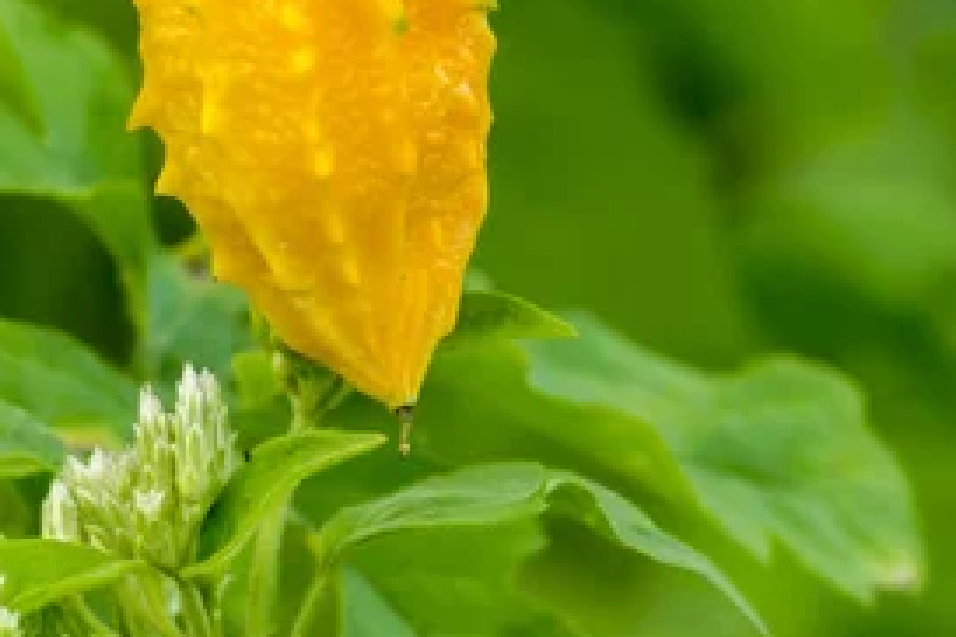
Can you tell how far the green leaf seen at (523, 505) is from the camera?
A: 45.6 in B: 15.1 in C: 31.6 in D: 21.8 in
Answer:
B
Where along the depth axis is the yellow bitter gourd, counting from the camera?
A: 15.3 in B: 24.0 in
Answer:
A
